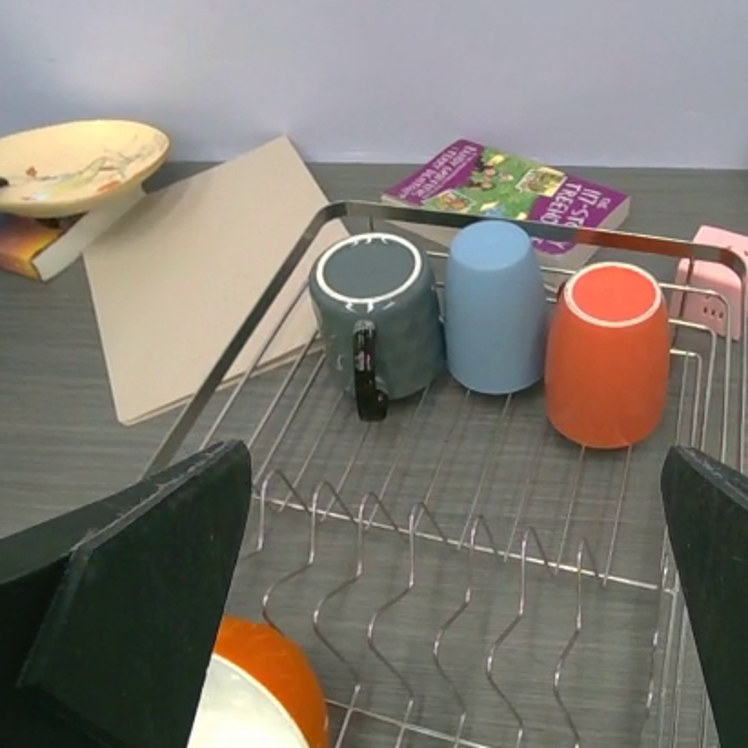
In this photo, with respect to the cream speckled plate at (60, 170), does the dish rack at (466, 566) appear left or right? Answer in JSON.
=> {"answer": "right"}
The grey mug at (374, 281) is fixed. To meet it, should the cream speckled plate at (60, 170) go farther from the camera or closer to the camera? Reply with one of those two words. Answer in JSON.
=> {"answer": "closer"}
Compared with the orange cup at (606, 357), is the cream speckled plate at (60, 170) closer to the camera or farther from it? Answer in JSON.
=> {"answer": "farther"}
Quick check: is the grey mug at (374, 281) less than 40 mm wide? Answer in JSON.
=> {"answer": false}
Is the orange cup at (606, 357) less wide than 50 mm? Answer in JSON.
=> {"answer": false}
For the orange cup at (606, 357) to end up at the grey mug at (374, 281), does it shift right or left? Answer in JSON.
=> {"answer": "left"}
Which way in the image, up or down, should the robot move the grey mug at (374, 281) to put it at the dish rack at (466, 566)? Answer in JSON.
=> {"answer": "down"}
To get to the dish rack at (466, 566), does the cream speckled plate at (60, 170) need to travel up or down in the frame? Answer in JSON.
=> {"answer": "down"}
